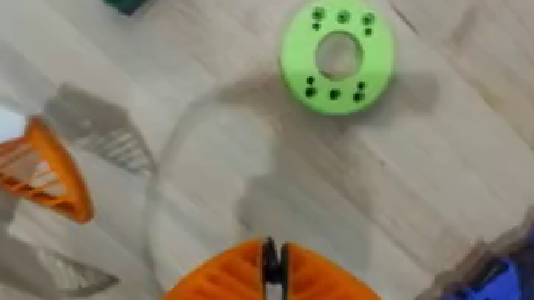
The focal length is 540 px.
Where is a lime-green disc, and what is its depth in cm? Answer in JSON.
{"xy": [333, 15], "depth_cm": 40.5}
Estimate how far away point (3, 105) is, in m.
0.268
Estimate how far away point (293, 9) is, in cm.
42.2
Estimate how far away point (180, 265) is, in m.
0.472
